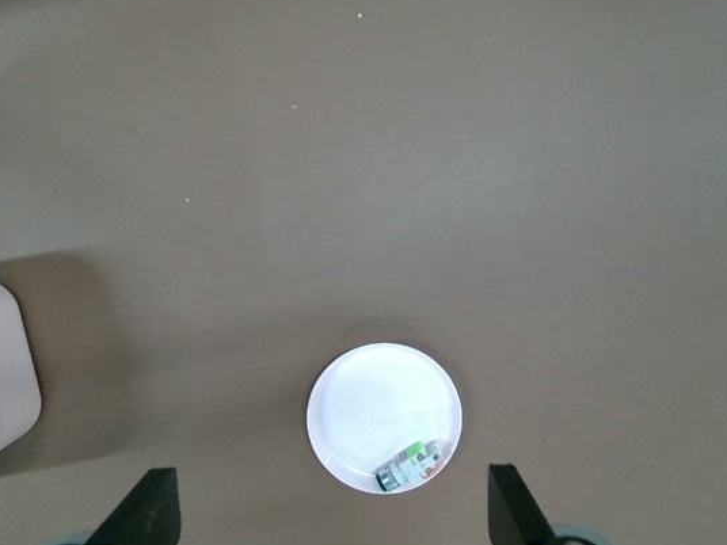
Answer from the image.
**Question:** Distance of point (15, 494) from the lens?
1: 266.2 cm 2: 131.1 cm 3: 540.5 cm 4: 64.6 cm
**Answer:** 4

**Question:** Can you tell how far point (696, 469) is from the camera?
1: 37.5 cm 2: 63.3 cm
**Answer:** 2

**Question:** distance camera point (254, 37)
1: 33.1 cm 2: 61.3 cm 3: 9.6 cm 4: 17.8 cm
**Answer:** 2

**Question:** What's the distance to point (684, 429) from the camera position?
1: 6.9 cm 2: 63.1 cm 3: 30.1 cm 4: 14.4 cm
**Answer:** 2

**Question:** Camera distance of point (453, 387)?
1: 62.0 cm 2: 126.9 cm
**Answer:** 1

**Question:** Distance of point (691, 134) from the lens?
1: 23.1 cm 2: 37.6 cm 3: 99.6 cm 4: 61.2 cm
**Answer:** 4

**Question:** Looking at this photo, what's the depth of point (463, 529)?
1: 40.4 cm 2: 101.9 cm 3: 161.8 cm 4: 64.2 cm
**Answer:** 4

